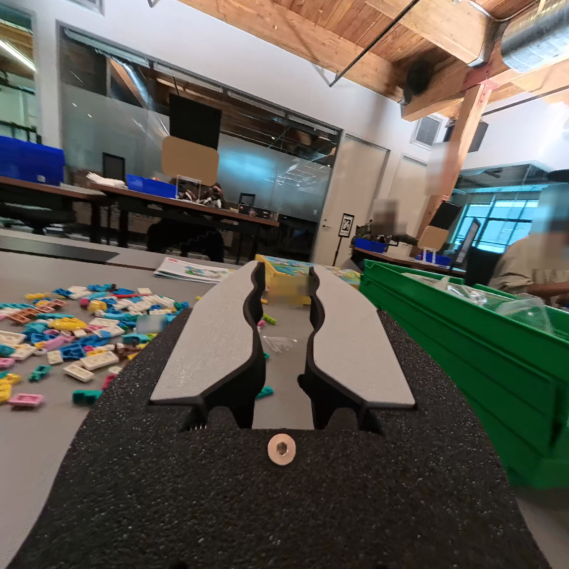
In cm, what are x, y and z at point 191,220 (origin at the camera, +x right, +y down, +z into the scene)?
(-63.6, -43.8, 162.9)

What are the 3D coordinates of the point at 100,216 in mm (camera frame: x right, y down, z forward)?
(-1400, -518, 1811)

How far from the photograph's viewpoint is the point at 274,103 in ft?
11.406

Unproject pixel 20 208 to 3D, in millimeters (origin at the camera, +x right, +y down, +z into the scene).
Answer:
(-2285, -659, 2063)

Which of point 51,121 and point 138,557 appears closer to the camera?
point 138,557

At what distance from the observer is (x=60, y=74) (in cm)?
283.2

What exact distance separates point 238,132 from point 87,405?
415.9cm

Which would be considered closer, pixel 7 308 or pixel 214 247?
pixel 7 308

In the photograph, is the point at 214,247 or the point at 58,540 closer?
the point at 58,540

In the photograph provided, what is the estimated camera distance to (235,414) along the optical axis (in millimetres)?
197

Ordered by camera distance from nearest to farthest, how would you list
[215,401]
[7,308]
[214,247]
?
1. [215,401]
2. [7,308]
3. [214,247]

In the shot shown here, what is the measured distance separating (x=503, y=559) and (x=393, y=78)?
5.165 meters

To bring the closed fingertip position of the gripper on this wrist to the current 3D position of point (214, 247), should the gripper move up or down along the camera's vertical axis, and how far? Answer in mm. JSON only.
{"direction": "up", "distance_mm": 278}

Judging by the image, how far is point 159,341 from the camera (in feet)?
0.256

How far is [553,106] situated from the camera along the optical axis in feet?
10.818

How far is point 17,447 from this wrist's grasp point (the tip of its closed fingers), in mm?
195

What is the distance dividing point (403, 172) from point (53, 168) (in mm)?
4827

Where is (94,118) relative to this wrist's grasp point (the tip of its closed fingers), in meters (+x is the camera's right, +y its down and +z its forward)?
(-2.424, -2.118, 2.910)

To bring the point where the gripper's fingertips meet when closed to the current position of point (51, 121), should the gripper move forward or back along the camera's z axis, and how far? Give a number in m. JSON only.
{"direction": "forward", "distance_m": 2.752}

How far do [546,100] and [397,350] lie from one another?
18.204 ft

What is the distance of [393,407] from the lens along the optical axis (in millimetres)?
61

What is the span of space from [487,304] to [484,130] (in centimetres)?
563.1

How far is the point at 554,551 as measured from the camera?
154mm

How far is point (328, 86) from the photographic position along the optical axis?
3.590m

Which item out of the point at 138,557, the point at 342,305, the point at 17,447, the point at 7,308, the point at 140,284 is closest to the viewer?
the point at 138,557

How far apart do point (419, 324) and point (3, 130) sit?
5062 millimetres

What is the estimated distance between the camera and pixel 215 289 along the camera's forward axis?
0.338 ft
